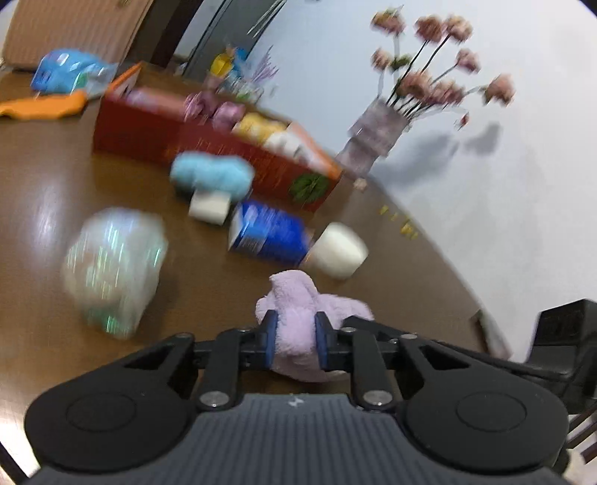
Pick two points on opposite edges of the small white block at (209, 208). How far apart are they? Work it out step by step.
Actual size ≈ 3.0 cm
Opposite edges: (206, 222), (214, 191)
Size in the image = √((214 - 206)² + (222 - 191)²) = 32 px
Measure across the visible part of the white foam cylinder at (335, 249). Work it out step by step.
Actual size ≈ 5.7 cm
Opposite edges: (318, 238), (360, 265)
Size in the image = √((360 - 318)² + (265 - 238)²) = 50 px
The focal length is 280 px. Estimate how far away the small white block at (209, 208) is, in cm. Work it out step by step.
Distance from the camera = focal length × actual size / size in the image = 280 × 3.0 / 32 = 26.2 cm
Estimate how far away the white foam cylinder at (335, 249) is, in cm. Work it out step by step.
Distance from the camera = focal length × actual size / size in the image = 280 × 5.7 / 50 = 31.9 cm
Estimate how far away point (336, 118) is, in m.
1.212
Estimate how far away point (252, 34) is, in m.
2.250
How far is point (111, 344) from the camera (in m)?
0.127
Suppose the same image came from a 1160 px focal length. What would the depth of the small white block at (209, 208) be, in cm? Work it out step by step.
Distance from the camera = focal length × actual size / size in the image = 1160 × 3.0 / 32 = 108.8 cm
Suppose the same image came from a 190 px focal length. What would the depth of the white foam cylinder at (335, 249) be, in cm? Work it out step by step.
Distance from the camera = focal length × actual size / size in the image = 190 × 5.7 / 50 = 21.7 cm
